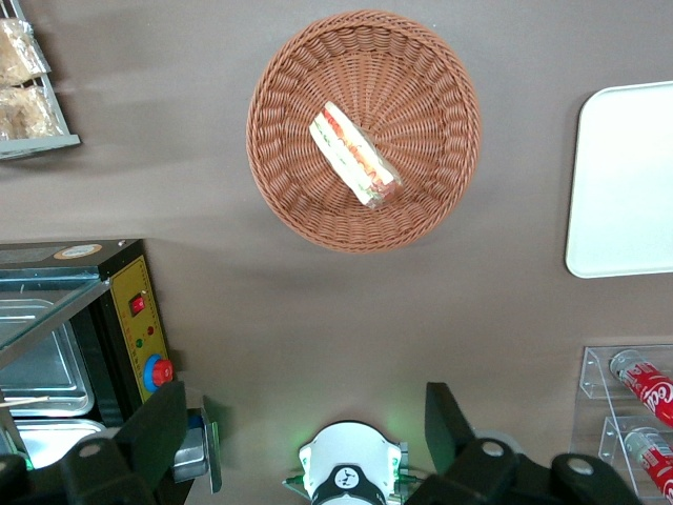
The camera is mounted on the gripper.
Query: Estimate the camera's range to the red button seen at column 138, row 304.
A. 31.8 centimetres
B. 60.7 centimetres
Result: B
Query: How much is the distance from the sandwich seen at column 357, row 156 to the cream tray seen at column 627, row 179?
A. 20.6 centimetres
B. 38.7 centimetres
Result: B
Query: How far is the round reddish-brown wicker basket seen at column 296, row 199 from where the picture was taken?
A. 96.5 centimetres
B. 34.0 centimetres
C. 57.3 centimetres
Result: C
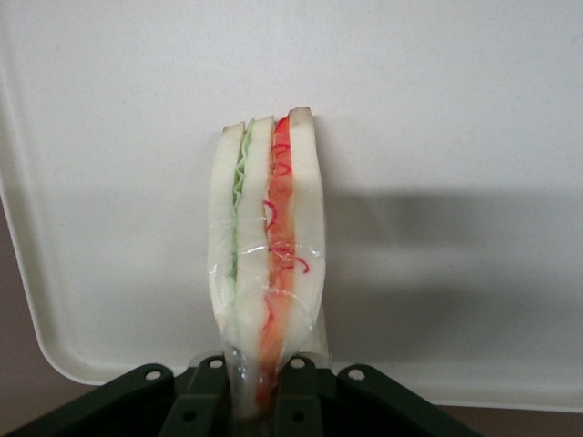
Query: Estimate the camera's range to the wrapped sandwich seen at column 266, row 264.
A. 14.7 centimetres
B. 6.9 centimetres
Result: A
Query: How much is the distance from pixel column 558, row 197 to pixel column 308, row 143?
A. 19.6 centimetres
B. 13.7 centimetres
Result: B
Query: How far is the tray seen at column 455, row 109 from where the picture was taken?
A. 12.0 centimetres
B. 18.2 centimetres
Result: B
